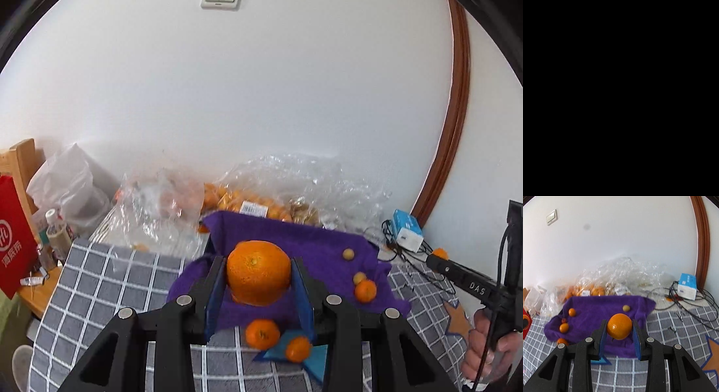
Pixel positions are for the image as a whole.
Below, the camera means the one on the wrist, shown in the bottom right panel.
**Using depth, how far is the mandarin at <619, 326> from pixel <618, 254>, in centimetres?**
39.9 cm

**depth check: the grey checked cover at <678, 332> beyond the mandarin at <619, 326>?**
yes

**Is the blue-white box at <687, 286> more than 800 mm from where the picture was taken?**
no

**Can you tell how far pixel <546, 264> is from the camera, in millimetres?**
469 mm

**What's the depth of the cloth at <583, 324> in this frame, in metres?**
0.303 m

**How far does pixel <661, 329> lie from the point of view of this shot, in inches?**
9.6 in

